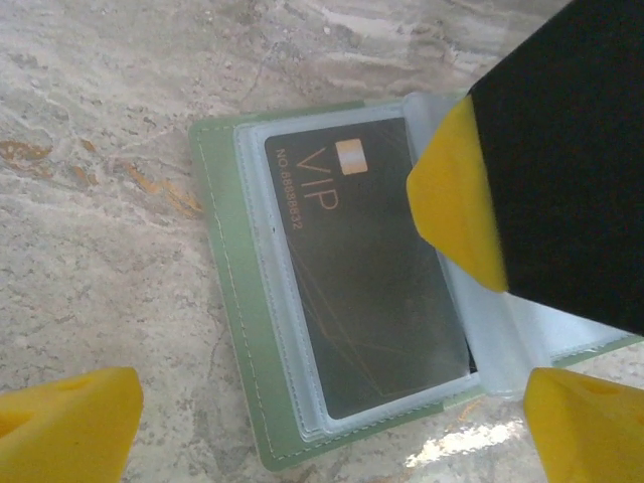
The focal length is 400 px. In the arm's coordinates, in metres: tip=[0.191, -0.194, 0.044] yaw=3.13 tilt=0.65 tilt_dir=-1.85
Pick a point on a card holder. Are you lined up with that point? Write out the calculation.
Card holder: at (417, 341)
Going straight down, the gripper lands at: (314, 374)
Offset right in the image ~ 0.032 m
Offset up in the image ~ 0.009 m
Image right, in the arm's axes = (cos(yaw), sin(yaw)) = (cos(3.13), sin(3.13)) = (-1.000, 0.012)
Image up, in the arm's axes = (-sin(yaw), cos(yaw)) = (-0.012, -1.000)
Move = offset right * image right + offset up * image up = 0.032 * (-1.000, 0.012) + 0.009 * (-0.012, -1.000) = (-0.032, -0.009) m
New position = tip + move = (0.191, -0.194) + (-0.032, -0.009) = (0.159, -0.203) m
Distance to move = sqrt((-0.032)**2 + (-0.009)**2) = 0.033 m
Lined up (within 0.02 m)? 0.033 >= 0.02, so no
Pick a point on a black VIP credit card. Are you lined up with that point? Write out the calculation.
Black VIP credit card: at (383, 326)
Going straight down, the gripper lands at: (314, 374)
Offset right in the image ~ 0.021 m
Offset up in the image ~ 0.014 m
Image right, in the arm's axes = (cos(yaw), sin(yaw)) = (cos(3.13), sin(3.13)) = (-1.000, 0.012)
Image up, in the arm's axes = (-sin(yaw), cos(yaw)) = (-0.012, -1.000)
Move = offset right * image right + offset up * image up = 0.021 * (-1.000, 0.012) + 0.014 * (-0.012, -1.000) = (-0.021, -0.014) m
New position = tip + move = (0.191, -0.194) + (-0.021, -0.014) = (0.170, -0.208) m
Distance to move = sqrt((-0.021)**2 + (-0.014)**2) = 0.025 m
Lined up (within 0.02 m)? 0.025 >= 0.02, so no
